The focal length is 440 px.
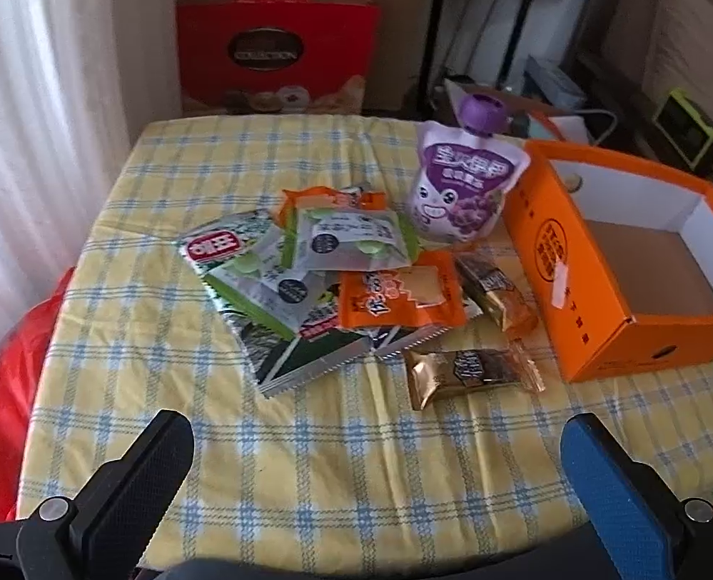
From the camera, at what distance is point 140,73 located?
1.332 feet

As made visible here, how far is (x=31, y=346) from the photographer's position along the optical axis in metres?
0.332

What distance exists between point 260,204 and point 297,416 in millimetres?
175

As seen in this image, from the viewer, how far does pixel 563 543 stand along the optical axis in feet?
0.595

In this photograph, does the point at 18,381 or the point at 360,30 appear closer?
the point at 18,381

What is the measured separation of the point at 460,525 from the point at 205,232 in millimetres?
247

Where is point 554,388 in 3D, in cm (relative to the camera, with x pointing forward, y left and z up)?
(26.2, -12.9, -6.4)

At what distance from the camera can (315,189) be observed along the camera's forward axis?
1.077ft

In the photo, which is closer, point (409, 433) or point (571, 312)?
point (409, 433)

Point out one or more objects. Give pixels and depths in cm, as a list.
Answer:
- gold bar wrapper [469, 373]: 23.8 cm
- purple pouch [462, 186]: 30.0 cm
- snack packets [359, 257]: 25.8 cm

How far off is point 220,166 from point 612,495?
37.0 cm

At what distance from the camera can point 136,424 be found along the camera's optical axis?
0.219 m

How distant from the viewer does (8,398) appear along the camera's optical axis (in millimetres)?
316

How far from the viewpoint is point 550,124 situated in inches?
31.52

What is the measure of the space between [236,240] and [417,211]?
13.3cm

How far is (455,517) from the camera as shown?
0.202 m

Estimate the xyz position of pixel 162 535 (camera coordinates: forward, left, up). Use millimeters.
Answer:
(182, 99, -123)

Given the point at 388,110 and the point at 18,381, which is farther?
the point at 388,110
